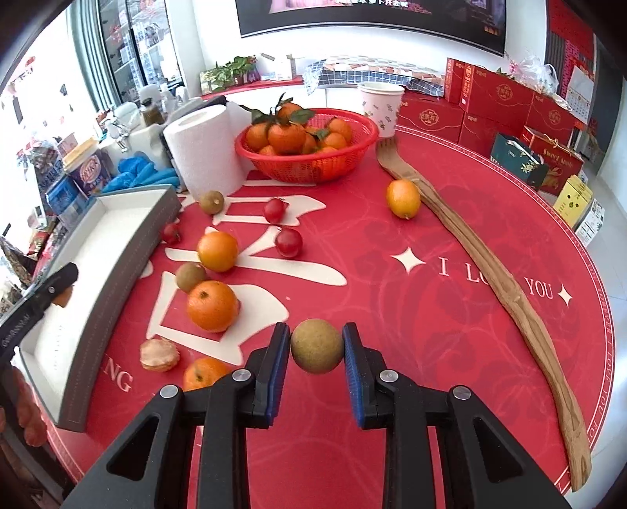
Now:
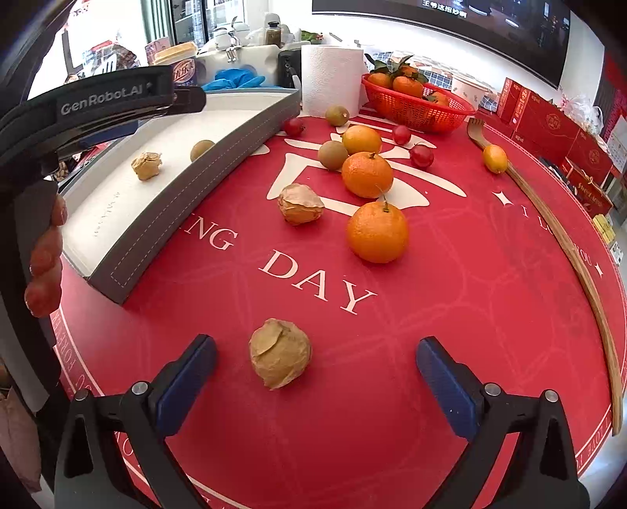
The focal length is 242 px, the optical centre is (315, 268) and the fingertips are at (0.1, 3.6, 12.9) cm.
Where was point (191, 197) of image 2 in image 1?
[99, 340]
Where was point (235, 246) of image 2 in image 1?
[132, 388]
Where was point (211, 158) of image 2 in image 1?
[105, 298]
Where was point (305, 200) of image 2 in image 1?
[155, 358]
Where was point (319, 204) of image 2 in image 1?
[167, 359]
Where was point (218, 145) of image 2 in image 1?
[108, 282]
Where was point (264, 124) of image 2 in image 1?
[139, 246]
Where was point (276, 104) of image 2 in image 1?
[150, 213]
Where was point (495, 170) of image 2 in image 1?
[403, 216]
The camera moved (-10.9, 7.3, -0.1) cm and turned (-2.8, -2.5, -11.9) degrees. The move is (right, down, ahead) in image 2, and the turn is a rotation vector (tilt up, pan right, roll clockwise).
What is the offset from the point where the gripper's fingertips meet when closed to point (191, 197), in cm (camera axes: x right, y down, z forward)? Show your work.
Match in image 1: (99, 340)
Lens distortion: too large to triangulate
Depth by eye ~ 15.6 cm
Right of the camera ~ -9.2 cm
Down from the camera ~ -5.2 cm
From the fingertips = (right, down, depth) - fingertips = (-9.2, -5.2, 15.6) - (0.1, 3.6, 12.9) = (-9.3, -8.8, 2.7) cm
Between the fingers? no
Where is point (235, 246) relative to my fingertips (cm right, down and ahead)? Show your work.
Match in image 1: (132, 388)
Lens distortion: too large to triangulate
Depth by eye ~ 14.8 cm
Right of the camera ~ -5.1 cm
Down from the camera ~ -1.4 cm
From the fingertips = (right, down, depth) - fingertips = (-5.1, -1.4, 14.8) - (0.1, 3.6, 12.9) = (-5.2, -5.0, 1.9) cm
Between the fingers? no
